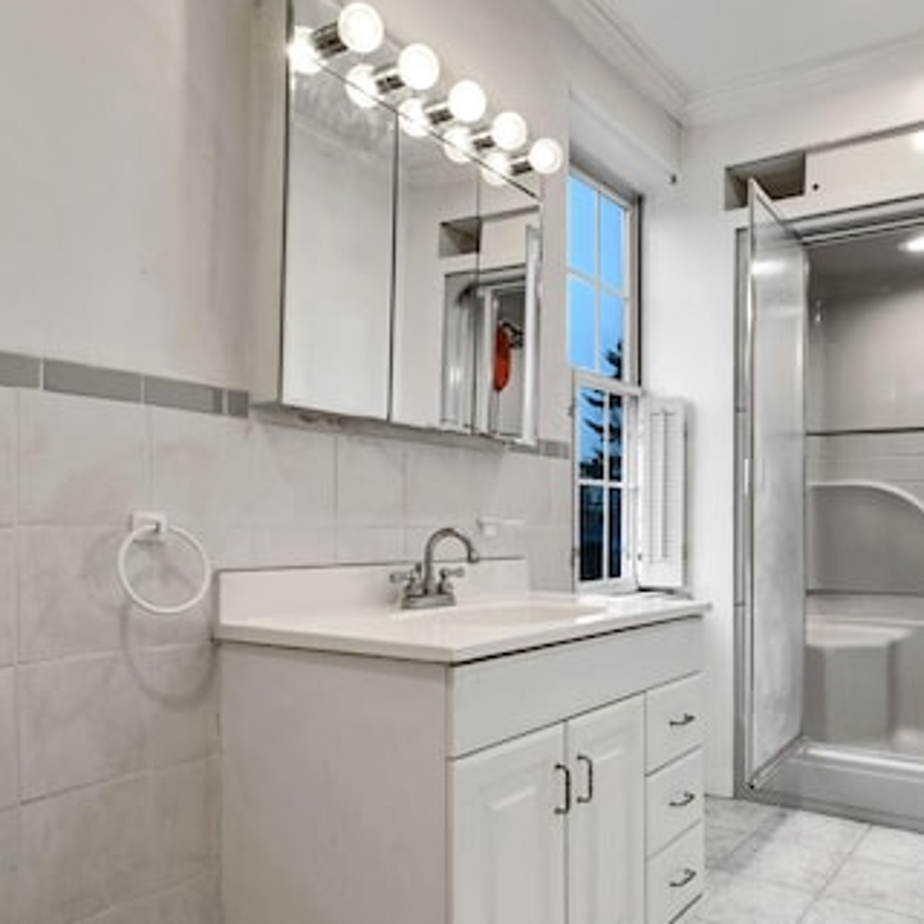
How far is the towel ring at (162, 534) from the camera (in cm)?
141.0
